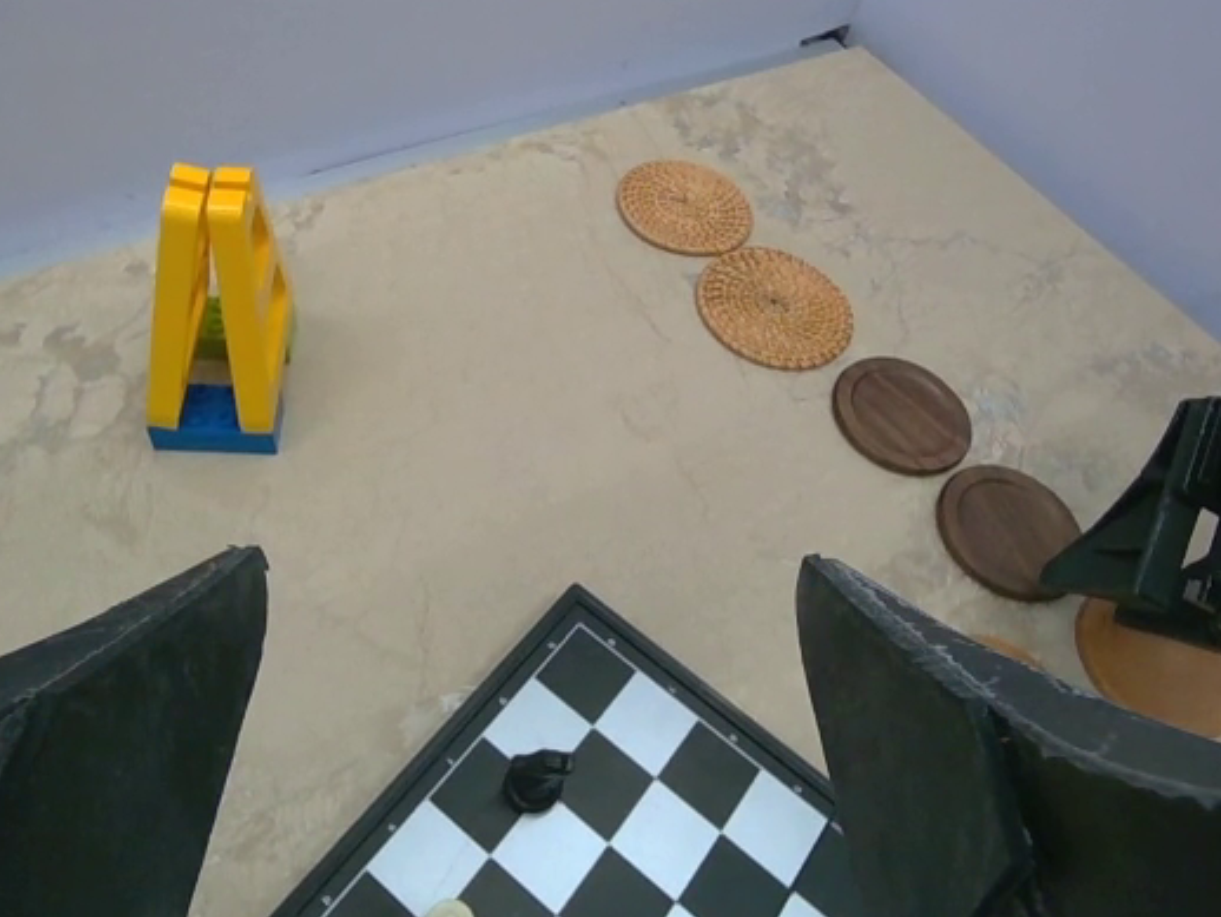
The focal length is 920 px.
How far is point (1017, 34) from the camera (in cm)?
75.4
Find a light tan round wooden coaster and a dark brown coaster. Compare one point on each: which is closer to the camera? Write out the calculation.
Light tan round wooden coaster: at (1186, 687), depth ~ 49.4 cm
Dark brown coaster: at (899, 411), depth ~ 57.7 cm
Comparison: 49.4 < 57.7
Answer: light tan round wooden coaster
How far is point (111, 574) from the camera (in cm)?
44.3
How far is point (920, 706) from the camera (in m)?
0.097
